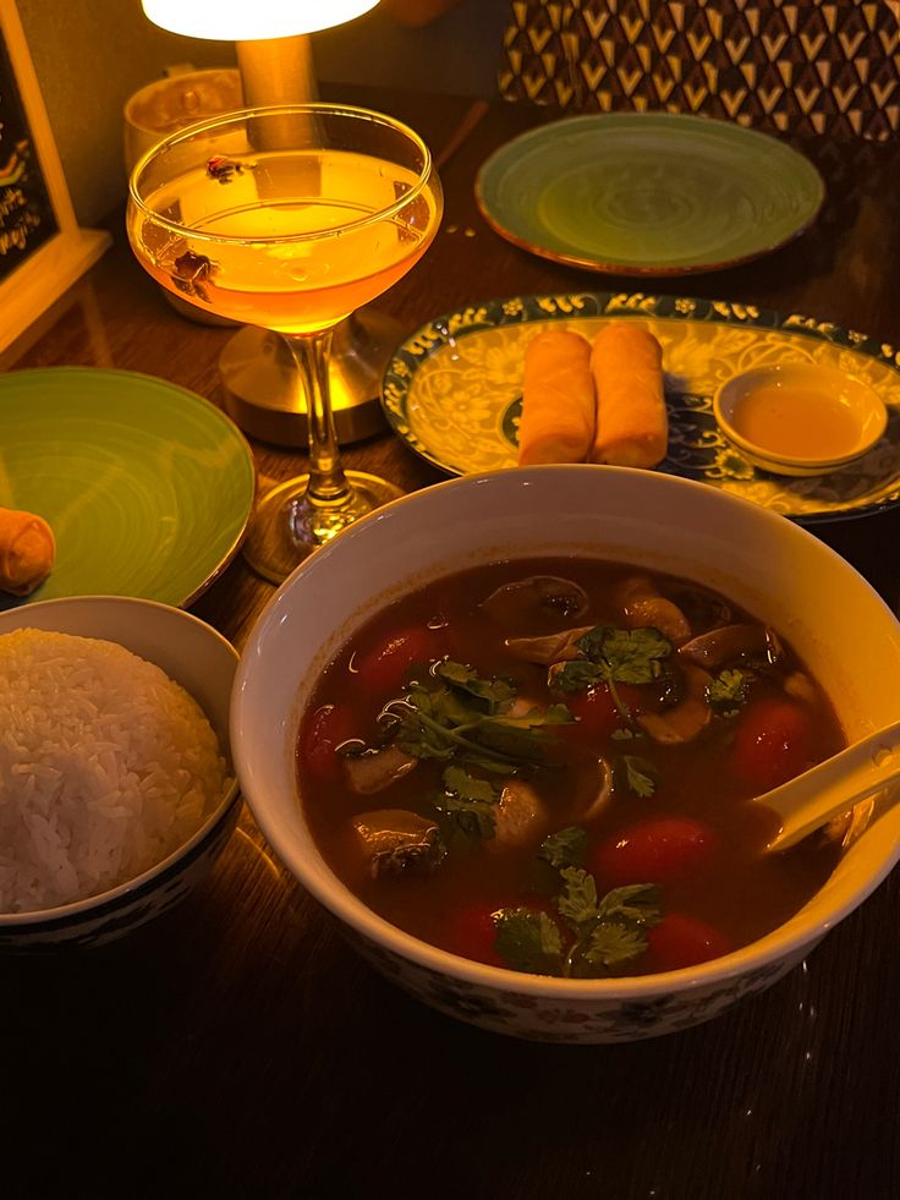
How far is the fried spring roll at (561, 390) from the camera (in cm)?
51.7
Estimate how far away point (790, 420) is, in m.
0.53
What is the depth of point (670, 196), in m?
0.71
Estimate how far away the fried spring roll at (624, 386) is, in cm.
51.6
